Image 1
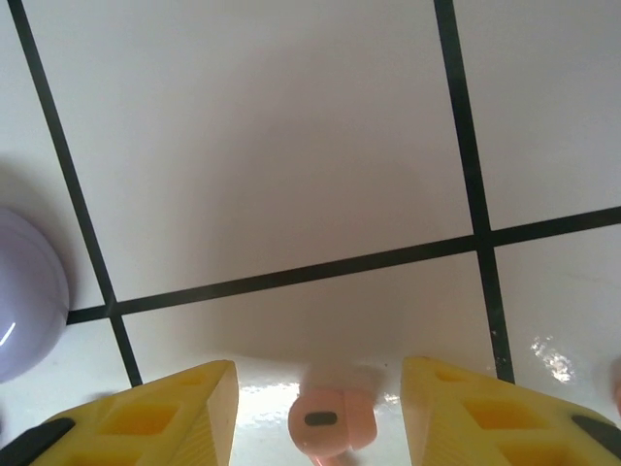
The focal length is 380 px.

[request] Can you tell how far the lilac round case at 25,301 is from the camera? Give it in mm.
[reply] 91
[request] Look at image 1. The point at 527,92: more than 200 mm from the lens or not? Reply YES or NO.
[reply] NO.
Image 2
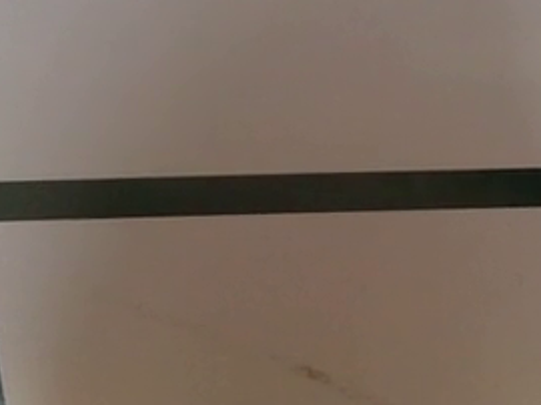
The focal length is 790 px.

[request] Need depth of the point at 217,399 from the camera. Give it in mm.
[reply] 84
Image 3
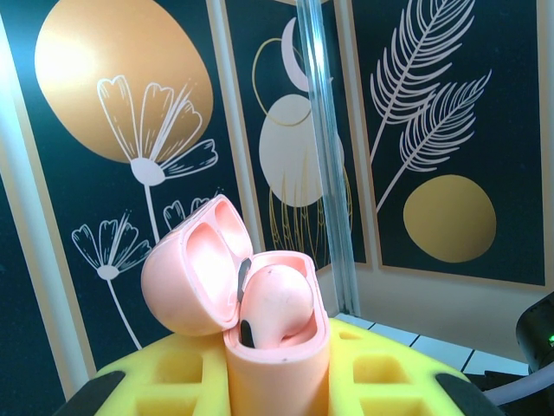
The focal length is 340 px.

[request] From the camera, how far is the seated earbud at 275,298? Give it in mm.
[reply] 67
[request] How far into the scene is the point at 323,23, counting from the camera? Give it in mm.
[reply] 772
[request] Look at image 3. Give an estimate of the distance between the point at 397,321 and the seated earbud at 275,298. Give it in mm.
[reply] 833
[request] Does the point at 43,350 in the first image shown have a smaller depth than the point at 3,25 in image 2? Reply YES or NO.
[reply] NO.
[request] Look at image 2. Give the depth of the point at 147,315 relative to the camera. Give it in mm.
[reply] 82
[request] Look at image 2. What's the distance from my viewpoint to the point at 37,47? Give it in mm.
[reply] 75
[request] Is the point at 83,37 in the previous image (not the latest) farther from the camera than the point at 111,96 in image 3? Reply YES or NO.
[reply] NO.
